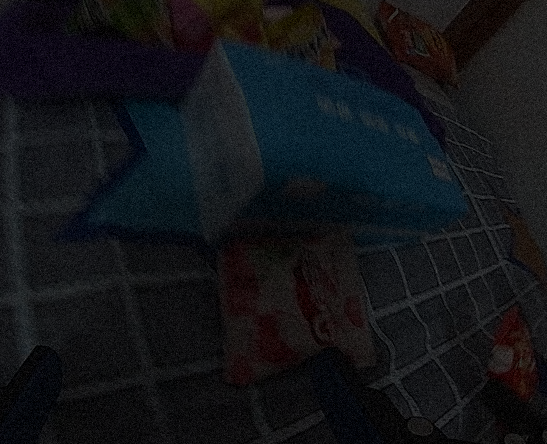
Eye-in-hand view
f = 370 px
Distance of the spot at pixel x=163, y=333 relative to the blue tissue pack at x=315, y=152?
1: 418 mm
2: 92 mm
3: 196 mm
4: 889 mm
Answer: 2
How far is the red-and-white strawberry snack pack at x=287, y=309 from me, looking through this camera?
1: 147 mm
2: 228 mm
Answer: 1
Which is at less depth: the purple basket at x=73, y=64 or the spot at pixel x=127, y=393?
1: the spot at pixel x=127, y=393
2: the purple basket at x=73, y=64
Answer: 1
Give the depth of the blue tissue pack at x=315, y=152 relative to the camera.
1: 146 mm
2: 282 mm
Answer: 1
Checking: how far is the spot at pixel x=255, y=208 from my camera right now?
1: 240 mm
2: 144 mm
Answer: 2
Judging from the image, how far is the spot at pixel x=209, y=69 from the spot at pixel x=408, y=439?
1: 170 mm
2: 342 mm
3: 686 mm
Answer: 1
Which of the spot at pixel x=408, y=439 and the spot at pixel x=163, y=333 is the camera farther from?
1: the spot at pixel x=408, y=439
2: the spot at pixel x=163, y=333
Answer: 2
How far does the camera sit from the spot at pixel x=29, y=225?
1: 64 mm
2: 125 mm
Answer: 2
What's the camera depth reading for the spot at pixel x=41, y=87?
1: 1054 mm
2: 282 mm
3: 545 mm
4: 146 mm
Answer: 4
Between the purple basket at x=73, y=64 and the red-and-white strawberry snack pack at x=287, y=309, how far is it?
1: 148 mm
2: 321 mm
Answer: 1
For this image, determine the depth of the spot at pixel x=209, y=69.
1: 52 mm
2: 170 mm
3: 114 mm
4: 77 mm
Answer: 2
